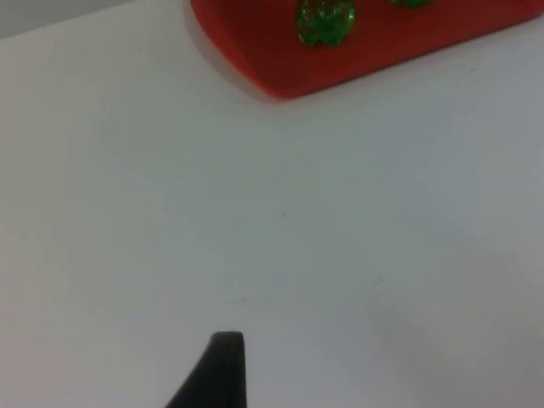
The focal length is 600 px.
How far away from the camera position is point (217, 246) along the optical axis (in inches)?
19.41

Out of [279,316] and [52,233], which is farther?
[52,233]

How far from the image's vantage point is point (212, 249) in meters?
0.49

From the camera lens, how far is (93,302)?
0.47 metres

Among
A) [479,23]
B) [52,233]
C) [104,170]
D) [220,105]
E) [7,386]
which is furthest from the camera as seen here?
[479,23]

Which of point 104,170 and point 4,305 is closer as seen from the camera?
point 4,305

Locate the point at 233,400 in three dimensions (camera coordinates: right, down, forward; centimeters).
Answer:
(-0.6, 2.9, 9.0)

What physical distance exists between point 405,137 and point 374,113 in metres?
0.04

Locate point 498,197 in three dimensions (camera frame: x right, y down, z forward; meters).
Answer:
(0.189, -0.005, 0.513)

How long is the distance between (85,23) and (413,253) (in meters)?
0.47

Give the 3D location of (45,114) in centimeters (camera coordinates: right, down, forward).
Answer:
(-22.8, -9.0, 60.9)

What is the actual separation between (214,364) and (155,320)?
36.5 centimetres

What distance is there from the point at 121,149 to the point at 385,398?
329 mm

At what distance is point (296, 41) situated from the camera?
65.9cm

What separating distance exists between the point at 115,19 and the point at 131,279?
37.0cm

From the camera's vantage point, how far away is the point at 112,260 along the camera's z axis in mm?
489

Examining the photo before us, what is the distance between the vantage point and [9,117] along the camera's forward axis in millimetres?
608

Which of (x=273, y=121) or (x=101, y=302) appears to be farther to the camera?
(x=273, y=121)

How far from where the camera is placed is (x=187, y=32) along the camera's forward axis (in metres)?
0.69

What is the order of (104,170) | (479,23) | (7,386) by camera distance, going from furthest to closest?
(479,23)
(104,170)
(7,386)

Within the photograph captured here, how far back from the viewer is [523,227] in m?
0.49

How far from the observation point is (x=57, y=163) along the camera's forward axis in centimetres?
56.4

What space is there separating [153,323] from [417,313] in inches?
7.69
